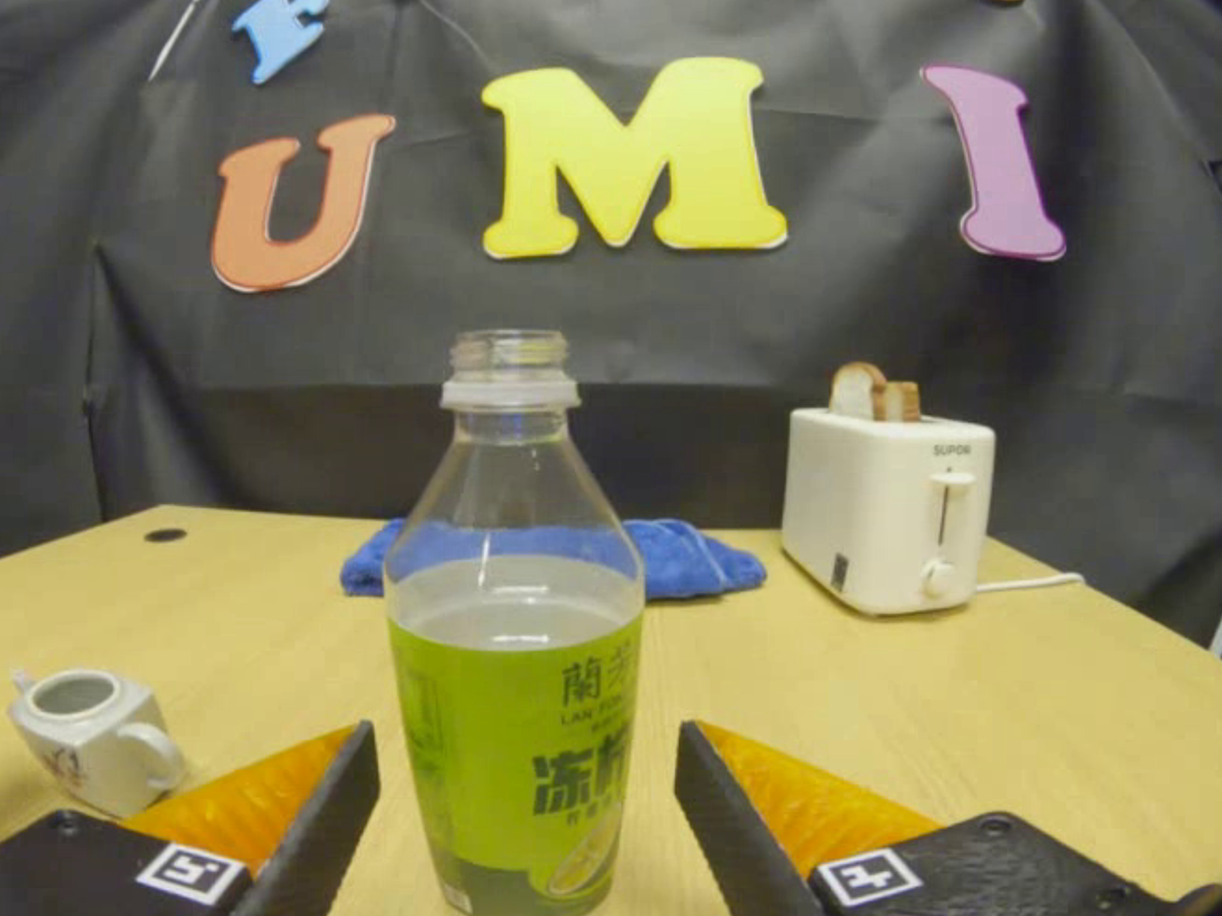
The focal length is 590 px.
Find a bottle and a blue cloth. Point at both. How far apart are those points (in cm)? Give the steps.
Bottle: at (510, 562), depth ≈ 12.5 cm
Blue cloth: at (701, 566), depth ≈ 49.5 cm
Offset across the image ≈ 16.1 cm
Depth offset = 49.5 − 12.5 = 37.0 cm
Straight-line distance = √(offset across the image² + depth offset²) = √(16.1² + 37.0²) = 40.4 cm
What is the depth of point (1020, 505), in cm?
52.7
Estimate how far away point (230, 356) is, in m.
0.823
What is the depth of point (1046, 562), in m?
0.510
